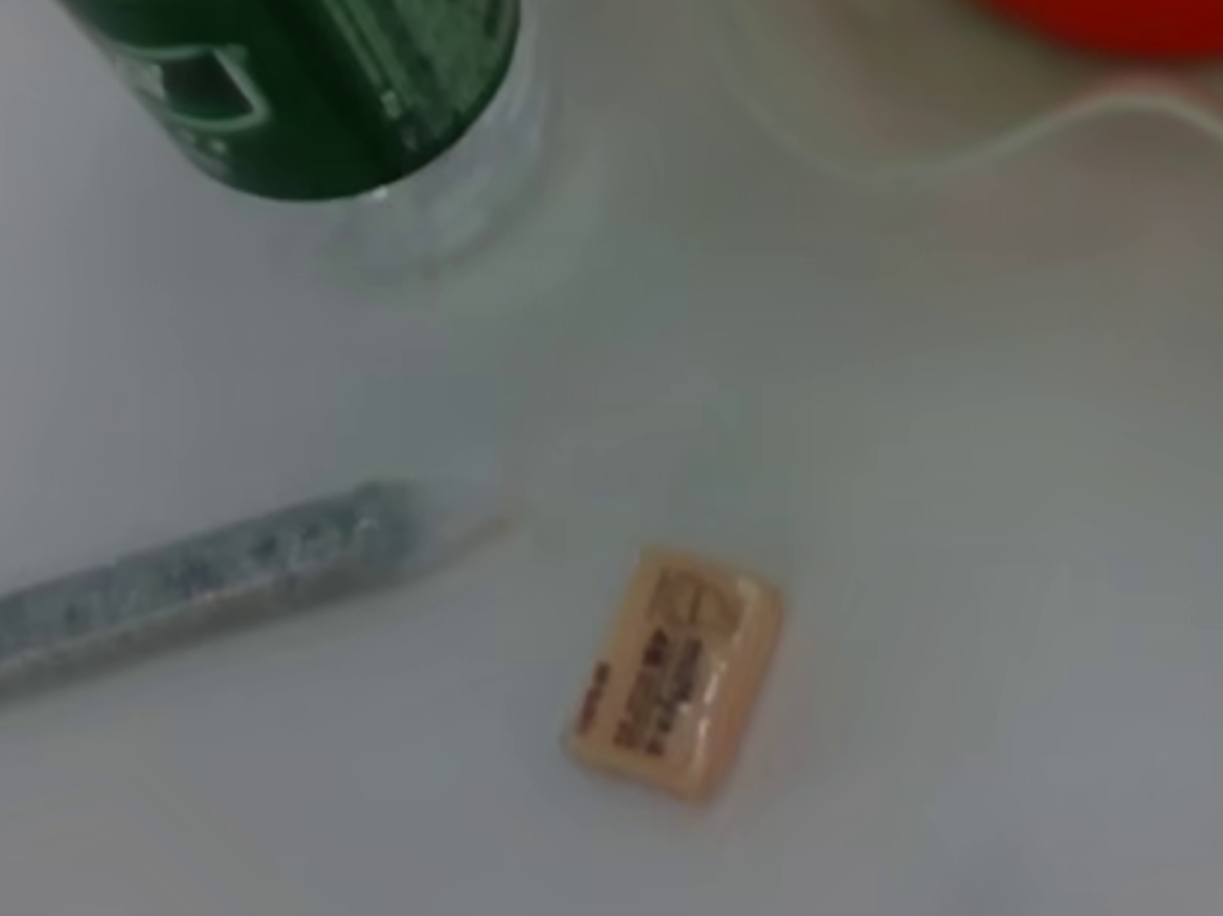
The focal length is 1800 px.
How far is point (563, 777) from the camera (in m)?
0.261
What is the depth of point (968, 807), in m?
0.251
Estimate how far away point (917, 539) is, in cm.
26.5
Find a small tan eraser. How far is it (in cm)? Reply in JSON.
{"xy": [682, 664], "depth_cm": 25.2}
